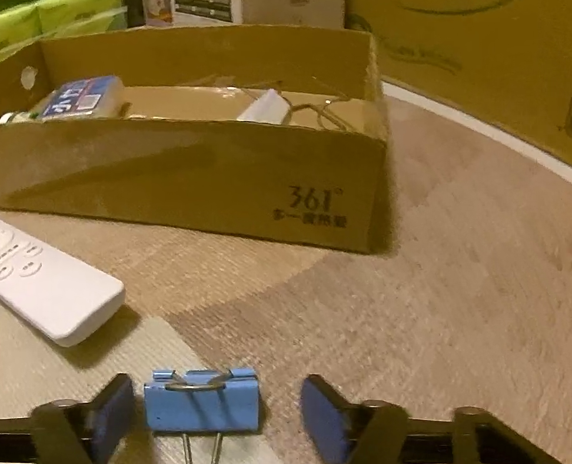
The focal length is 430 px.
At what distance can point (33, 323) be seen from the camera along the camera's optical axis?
0.158m

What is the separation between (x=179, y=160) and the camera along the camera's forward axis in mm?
205

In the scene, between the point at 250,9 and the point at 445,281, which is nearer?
the point at 445,281

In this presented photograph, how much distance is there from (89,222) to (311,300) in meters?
0.136

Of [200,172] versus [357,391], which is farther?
[200,172]

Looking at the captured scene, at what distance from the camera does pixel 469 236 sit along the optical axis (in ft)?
0.797

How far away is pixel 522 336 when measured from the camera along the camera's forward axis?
0.187 meters

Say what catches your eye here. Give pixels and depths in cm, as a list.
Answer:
- blue binder clip (202,407): 14.2 cm

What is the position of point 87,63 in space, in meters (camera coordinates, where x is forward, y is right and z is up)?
(0.394, -0.193, 0.177)

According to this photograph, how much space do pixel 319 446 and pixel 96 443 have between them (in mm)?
59

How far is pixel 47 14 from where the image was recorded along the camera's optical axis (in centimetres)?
47.8

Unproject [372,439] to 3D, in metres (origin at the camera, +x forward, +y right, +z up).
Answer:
(0.079, 0.018, -0.040)

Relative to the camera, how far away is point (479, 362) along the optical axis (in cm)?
17.5

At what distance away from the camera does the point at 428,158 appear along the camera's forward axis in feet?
1.021

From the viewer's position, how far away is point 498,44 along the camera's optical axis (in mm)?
329

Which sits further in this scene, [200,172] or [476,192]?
[476,192]

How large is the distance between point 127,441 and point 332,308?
10.5 cm

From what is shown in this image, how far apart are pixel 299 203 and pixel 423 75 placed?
27.1 centimetres
